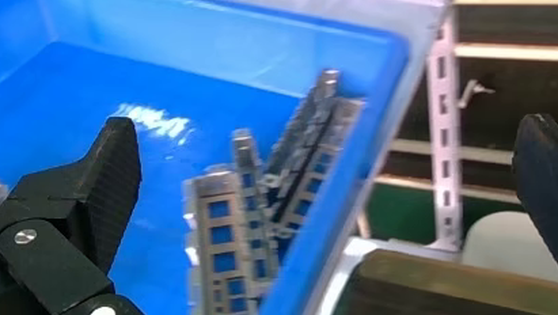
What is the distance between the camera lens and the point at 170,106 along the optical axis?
48.2cm

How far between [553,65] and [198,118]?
1.36 metres

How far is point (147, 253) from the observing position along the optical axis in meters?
0.38

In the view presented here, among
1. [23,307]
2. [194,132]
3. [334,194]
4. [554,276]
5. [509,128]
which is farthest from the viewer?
[509,128]

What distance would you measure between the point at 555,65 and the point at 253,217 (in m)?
1.43

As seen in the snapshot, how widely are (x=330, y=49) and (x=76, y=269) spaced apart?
1.242 feet

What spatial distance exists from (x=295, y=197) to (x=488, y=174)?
107.4 centimetres

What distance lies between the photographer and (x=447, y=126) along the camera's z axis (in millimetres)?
694

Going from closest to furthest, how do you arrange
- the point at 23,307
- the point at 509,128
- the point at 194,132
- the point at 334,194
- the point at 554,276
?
the point at 23,307, the point at 334,194, the point at 194,132, the point at 554,276, the point at 509,128

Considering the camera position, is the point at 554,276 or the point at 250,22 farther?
the point at 554,276

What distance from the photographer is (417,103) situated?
161.6 cm

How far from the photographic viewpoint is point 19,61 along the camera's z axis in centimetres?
53.2

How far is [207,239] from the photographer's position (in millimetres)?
357

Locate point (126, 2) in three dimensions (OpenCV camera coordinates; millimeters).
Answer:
(-134, -138, 515)

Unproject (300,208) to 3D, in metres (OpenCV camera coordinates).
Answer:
(0.014, 0.033, 0.393)

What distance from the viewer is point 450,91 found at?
2.204 feet

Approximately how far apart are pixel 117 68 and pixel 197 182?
19.8 cm

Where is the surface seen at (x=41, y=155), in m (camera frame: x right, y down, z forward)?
(-0.178, -0.002, 0.446)

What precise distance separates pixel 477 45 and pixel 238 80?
2.402ft

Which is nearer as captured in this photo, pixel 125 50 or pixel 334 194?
pixel 334 194

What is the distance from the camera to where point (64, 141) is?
457mm

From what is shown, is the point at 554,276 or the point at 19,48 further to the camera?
the point at 554,276

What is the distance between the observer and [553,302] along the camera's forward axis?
1.929 ft
